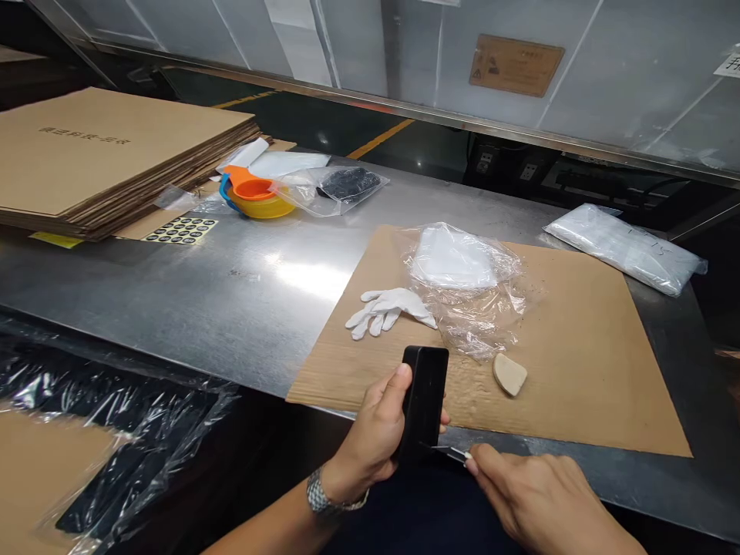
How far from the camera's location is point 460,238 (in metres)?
0.446

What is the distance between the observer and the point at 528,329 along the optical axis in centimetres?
36.2

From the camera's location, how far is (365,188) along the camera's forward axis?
589 millimetres

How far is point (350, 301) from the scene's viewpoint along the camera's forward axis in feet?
1.431

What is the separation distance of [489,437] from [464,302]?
247 millimetres

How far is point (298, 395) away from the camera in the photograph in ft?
1.182

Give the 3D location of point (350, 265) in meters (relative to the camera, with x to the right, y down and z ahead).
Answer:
(-0.031, -0.031, 0.489)

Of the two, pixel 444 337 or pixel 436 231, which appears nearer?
pixel 444 337

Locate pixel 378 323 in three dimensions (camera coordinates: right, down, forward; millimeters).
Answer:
(17, 98, 400)

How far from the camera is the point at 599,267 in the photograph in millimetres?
417

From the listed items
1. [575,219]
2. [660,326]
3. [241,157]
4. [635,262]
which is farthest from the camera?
[241,157]

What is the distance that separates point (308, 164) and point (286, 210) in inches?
8.10

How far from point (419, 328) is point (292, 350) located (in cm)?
19.1

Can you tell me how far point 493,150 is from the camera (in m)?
0.719

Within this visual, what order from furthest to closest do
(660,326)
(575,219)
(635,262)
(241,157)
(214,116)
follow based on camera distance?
(214,116) → (241,157) → (575,219) → (635,262) → (660,326)

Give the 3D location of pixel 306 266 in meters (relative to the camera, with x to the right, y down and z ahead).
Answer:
(-0.108, -0.026, 0.496)

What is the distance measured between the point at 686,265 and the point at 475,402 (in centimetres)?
56.5

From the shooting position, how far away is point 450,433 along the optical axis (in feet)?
0.983

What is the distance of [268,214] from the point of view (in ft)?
1.932

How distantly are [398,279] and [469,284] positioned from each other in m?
0.133

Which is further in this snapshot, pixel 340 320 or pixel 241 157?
pixel 241 157

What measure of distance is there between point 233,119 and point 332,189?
43.0 cm

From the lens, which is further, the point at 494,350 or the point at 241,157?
the point at 241,157
